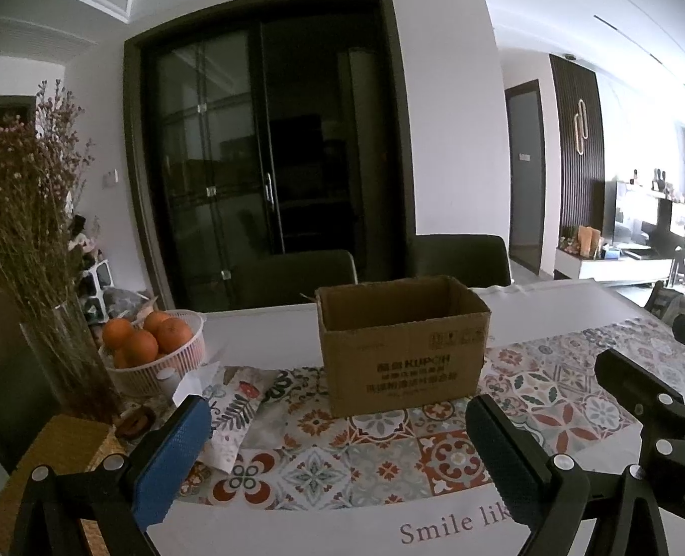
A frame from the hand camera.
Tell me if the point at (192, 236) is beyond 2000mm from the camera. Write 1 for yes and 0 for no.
0
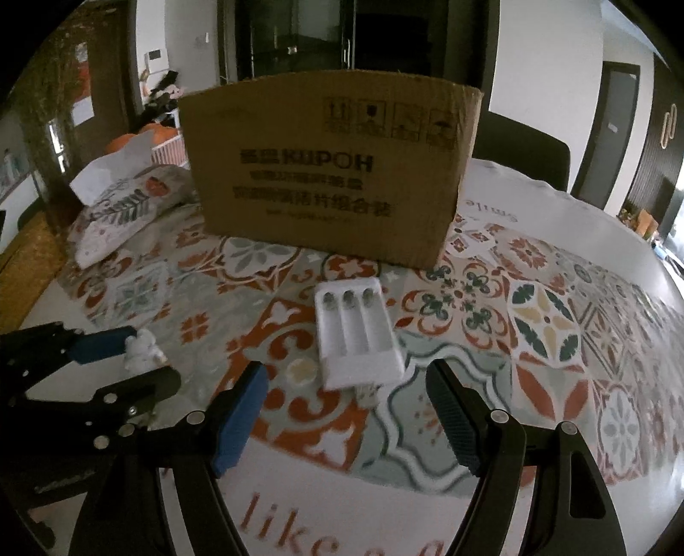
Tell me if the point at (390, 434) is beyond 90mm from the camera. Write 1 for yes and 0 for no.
1
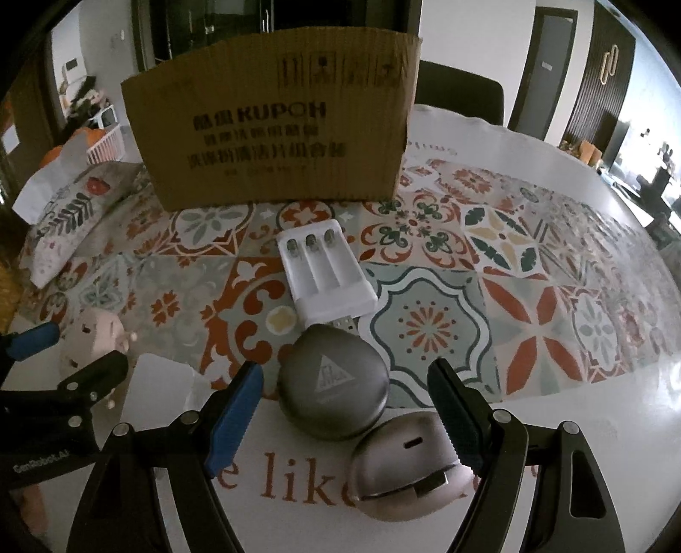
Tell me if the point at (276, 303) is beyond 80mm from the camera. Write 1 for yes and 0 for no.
1
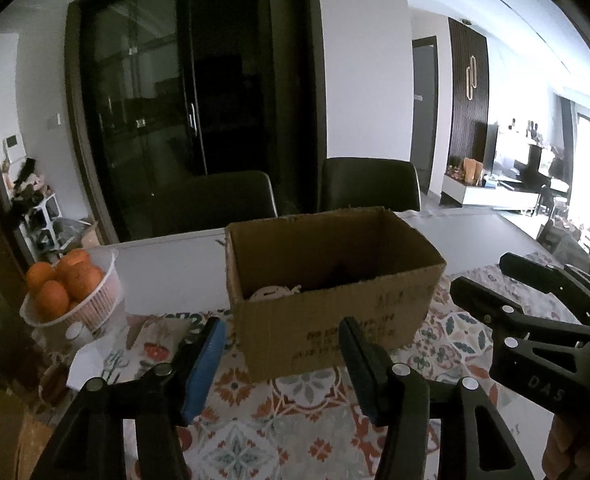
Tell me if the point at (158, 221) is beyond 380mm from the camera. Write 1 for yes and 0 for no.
1
